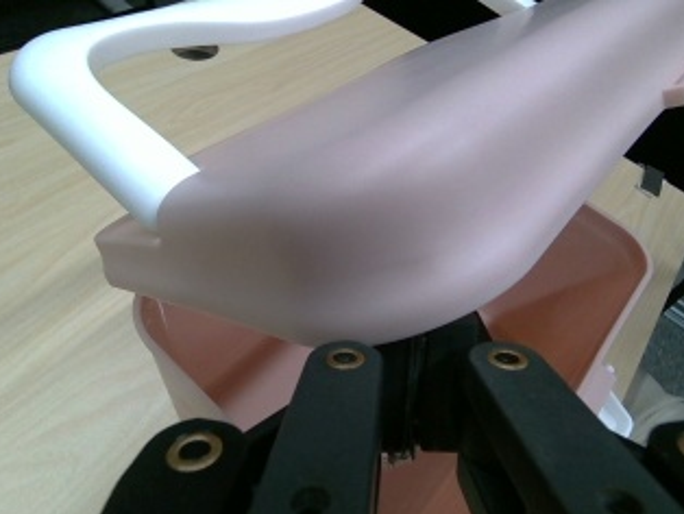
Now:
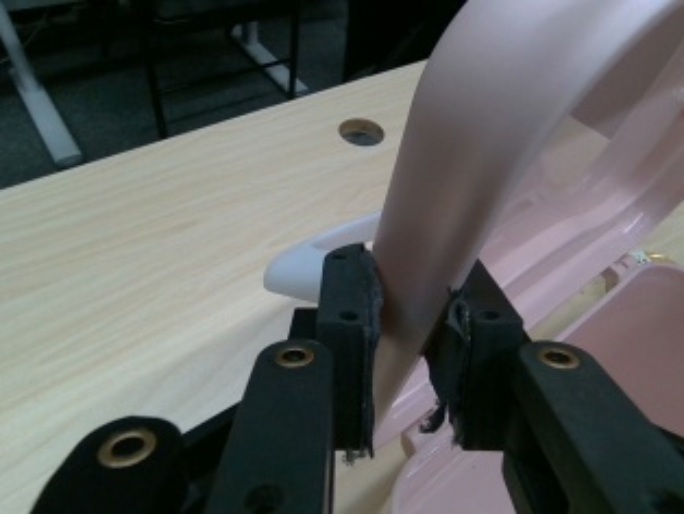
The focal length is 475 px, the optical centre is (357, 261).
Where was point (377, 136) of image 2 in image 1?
[212, 51]
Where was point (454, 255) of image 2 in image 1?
moved
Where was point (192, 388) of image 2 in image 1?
[17, 291]
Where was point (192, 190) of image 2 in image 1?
[7, 111]
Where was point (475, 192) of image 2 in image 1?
moved
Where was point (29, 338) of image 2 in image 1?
out of view
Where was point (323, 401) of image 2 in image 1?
on the gripper
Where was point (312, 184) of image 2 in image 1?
[142, 97]
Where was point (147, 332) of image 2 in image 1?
out of view
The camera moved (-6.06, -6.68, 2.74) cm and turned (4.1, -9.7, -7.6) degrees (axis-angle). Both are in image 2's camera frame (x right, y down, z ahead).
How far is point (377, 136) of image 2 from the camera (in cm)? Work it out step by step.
Same point in image 1: (212, 51)
Lens distortion: small
Without the rotation = (212, 51) rotated by (-4.1, 9.7, 7.6) degrees = (324, 85)
Disparity in x = 324 - 377 = -53 px
Pixels from centre = 324 - 357 = -33 px
Depth = (focal length · move right - pixels from centre · move ahead) / disparity = (475 · (-6.06) - (-33) · 2.74) / (-53) = (-2878.5 - (-90.42)) / (-53) = -2788.08 / (-53) = 52.6 cm
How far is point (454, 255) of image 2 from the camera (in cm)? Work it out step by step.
Same point in image 1: it moved, so can't triangulate
Depth by eye ≈ 8.3 cm
